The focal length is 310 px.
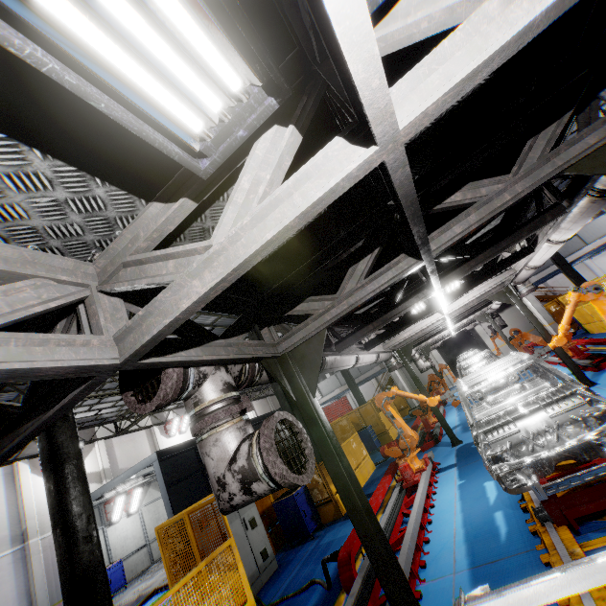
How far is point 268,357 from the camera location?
346 centimetres

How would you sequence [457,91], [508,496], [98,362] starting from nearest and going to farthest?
[457,91] → [98,362] → [508,496]

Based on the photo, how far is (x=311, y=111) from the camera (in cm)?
160

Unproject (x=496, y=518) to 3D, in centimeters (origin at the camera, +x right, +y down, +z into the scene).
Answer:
(308, 344, 487)

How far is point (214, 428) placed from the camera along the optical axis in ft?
8.50

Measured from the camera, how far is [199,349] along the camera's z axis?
264cm

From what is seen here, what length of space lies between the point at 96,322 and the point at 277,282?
2124mm

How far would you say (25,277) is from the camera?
1.79m

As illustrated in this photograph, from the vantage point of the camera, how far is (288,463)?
247 cm

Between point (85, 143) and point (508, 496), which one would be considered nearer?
point (85, 143)

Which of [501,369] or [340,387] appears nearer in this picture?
[501,369]

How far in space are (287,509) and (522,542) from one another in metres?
6.24

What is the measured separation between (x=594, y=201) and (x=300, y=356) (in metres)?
4.31

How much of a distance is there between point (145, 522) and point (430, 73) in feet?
76.7

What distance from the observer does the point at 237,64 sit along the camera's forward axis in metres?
1.26

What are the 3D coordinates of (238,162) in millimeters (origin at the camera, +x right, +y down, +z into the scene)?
(-377, -818, 1796)

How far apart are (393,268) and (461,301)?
19.9ft

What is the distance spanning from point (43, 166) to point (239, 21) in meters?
1.20

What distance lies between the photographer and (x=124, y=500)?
54.5ft

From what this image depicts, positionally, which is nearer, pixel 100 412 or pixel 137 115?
pixel 137 115

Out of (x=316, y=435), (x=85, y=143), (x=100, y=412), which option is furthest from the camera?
(x=100, y=412)

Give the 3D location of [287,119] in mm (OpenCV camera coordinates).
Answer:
(-83, -968, 1624)

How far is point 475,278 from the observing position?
644cm
